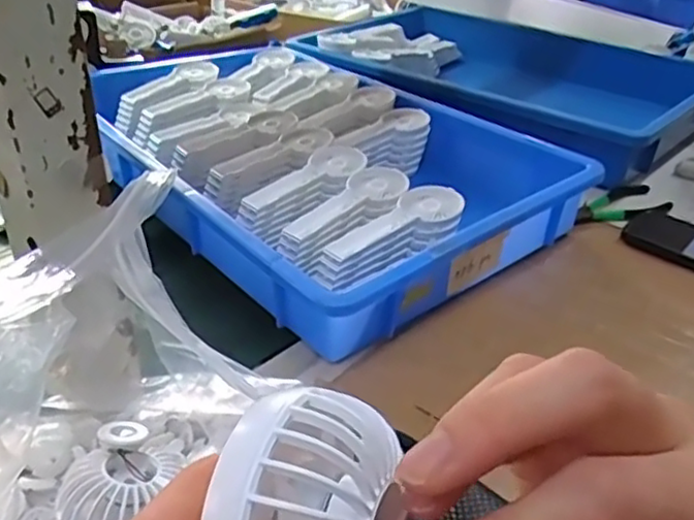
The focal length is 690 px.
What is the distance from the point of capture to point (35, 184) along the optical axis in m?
0.30

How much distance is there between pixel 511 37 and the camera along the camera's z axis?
3.815ft

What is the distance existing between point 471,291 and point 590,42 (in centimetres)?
72.6

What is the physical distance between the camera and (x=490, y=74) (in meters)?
1.21

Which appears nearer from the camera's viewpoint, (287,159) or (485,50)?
(287,159)

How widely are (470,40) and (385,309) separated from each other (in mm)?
796

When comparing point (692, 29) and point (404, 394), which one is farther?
point (692, 29)

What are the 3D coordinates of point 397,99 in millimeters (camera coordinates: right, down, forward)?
(61, -197, 846)

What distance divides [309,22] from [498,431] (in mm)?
1164

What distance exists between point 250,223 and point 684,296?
408mm

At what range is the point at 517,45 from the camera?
3.827 ft

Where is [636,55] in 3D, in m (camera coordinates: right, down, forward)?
(0.462, -0.328, 1.124)

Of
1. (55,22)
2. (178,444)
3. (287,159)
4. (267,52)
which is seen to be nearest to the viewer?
(55,22)

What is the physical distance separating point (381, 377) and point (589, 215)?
1.170 feet

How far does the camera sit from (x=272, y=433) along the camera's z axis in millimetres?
143

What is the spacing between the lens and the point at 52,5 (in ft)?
0.90

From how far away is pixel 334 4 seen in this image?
1310mm

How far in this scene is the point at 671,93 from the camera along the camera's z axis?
42.37 inches

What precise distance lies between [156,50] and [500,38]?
56.8cm

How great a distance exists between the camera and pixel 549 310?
614 mm

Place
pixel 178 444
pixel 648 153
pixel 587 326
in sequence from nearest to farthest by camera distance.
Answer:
pixel 178 444, pixel 587 326, pixel 648 153

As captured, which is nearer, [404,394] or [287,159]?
[404,394]

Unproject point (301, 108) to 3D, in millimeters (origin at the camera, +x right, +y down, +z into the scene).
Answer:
(-56, -184, 838)
